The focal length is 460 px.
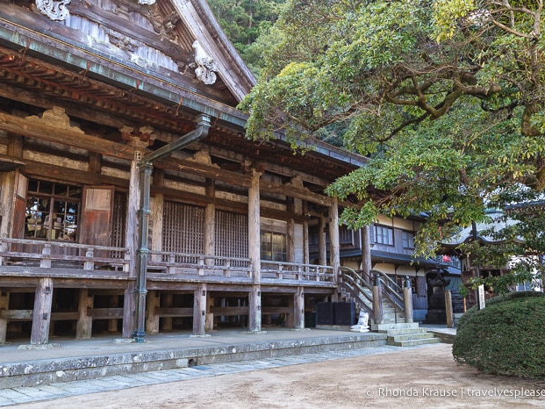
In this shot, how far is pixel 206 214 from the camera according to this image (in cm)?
1381

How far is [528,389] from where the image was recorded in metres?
6.43

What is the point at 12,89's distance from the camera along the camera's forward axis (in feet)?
28.7

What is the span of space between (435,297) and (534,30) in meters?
17.3

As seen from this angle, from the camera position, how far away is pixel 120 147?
10483 millimetres

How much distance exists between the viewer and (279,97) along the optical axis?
9039mm

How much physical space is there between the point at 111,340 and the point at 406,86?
323 inches

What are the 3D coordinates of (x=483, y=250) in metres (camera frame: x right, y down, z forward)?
(4.09, 0.89, 8.87)

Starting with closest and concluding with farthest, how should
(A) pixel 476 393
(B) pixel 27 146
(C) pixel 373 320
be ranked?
(A) pixel 476 393
(B) pixel 27 146
(C) pixel 373 320

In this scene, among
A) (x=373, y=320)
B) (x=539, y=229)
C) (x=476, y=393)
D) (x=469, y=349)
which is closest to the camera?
(x=476, y=393)

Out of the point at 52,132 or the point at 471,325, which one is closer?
the point at 471,325

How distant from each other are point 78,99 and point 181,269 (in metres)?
5.85

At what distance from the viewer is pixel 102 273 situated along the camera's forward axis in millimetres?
9718

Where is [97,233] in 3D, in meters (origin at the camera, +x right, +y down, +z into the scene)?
(-4.29, 0.70, 11.24)

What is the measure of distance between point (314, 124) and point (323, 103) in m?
1.03

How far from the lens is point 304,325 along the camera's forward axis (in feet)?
48.3

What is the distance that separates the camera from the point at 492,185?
286 inches

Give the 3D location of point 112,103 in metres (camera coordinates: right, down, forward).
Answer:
(-3.30, -2.10, 9.47)

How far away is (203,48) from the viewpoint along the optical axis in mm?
13324

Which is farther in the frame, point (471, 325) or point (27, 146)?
point (27, 146)

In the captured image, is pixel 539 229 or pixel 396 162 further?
pixel 539 229

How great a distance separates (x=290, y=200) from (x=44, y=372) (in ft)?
36.9

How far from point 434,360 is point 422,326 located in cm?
1078
